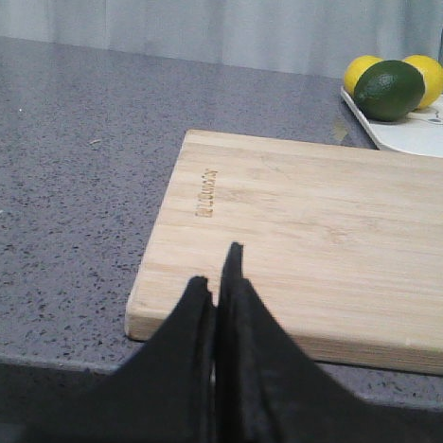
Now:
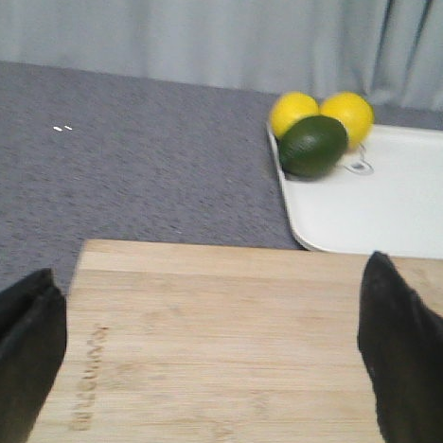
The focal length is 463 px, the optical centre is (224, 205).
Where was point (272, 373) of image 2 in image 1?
[378, 209]
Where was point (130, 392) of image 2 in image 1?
[245, 204]
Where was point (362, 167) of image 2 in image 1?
[438, 120]
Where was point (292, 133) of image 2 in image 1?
[369, 74]
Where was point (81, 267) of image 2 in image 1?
[187, 141]
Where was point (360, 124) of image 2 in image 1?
[433, 79]
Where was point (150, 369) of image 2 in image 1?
[261, 196]
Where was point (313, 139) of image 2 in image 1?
[392, 77]
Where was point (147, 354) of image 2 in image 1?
[256, 188]
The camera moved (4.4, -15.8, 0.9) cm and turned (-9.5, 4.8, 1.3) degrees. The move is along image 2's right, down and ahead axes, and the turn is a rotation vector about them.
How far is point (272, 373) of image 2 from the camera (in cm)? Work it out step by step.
Same point in image 1: (378, 209)
Lens distortion: small
With the camera's turn undone = (378, 209) rotated by (9.5, -4.8, -1.3) degrees = (337, 129)
Disparity in y = 129 - 373 = -244 px
Pixels from centre = 129 - 205 = -76 px
Depth = (focal length * move down - pixels from centre * move ahead) / disparity = (463 * (-15.8) - (-76) * 0.9) / (-244) = (-7315.4 - (-68.4)) / (-244) = -7247 / (-244) = 29.7 cm
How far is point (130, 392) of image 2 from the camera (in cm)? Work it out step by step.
Same point in image 1: (245, 204)
Lens distortion: small
With the camera's turn undone = (245, 204) rotated by (9.5, -4.8, -1.3) degrees = (205, 126)
Disparity in y = 126 - 392 = -266 px
Pixels from centre = 126 - 205 = -79 px
Depth = (focal length * move down - pixels from centre * move ahead) / disparity = (463 * (-15.8) - (-79) * 0.9) / (-266) = (-7315.4 - (-71.1)) / (-266) = -7244.3 / (-266) = 27.2 cm
